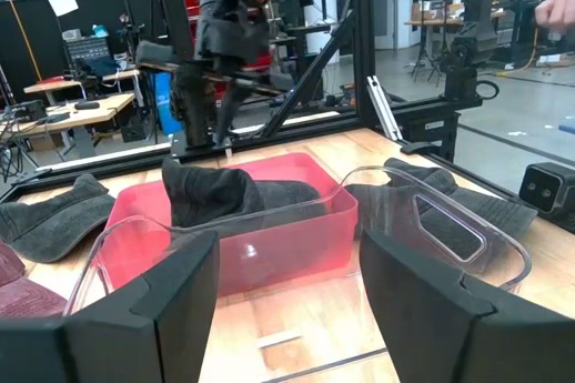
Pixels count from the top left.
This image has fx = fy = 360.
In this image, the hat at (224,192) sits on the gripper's left.
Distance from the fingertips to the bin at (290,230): 24.6 centimetres.
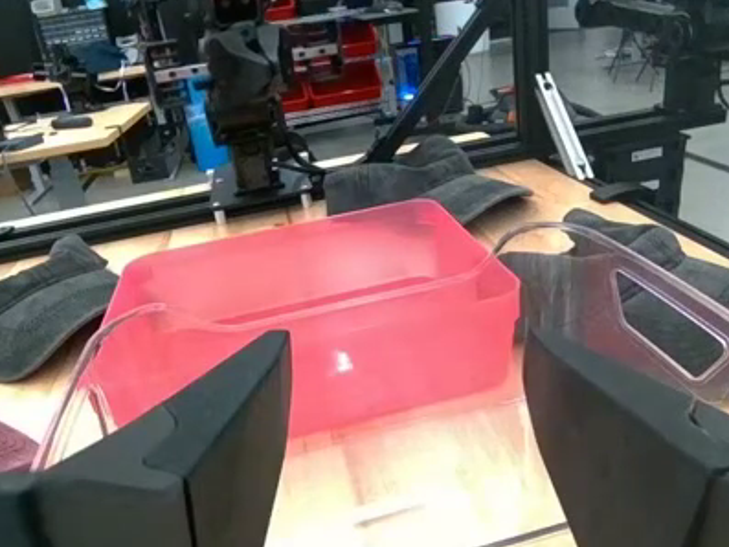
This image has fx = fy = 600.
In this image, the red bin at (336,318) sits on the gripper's left.
